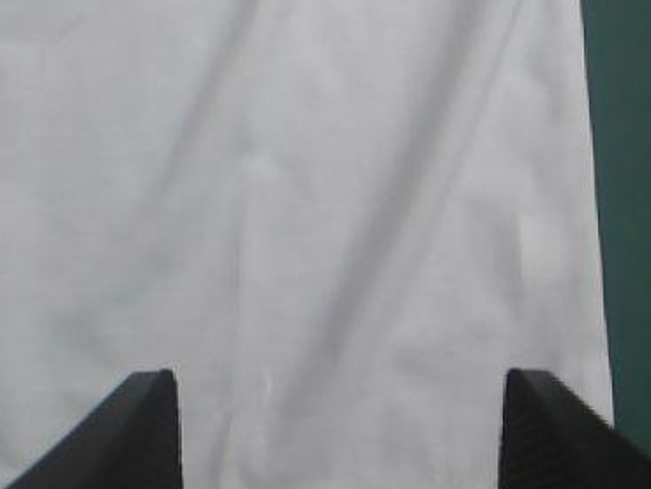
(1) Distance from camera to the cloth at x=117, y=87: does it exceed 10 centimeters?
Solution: yes
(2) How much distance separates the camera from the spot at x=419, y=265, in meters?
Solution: 0.277 meters
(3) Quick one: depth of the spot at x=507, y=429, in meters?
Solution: 0.119 meters
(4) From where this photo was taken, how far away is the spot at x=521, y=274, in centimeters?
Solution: 27.4 centimeters
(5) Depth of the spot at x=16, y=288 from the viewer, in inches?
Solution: 11.4 inches
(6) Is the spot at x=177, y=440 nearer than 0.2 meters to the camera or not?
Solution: yes
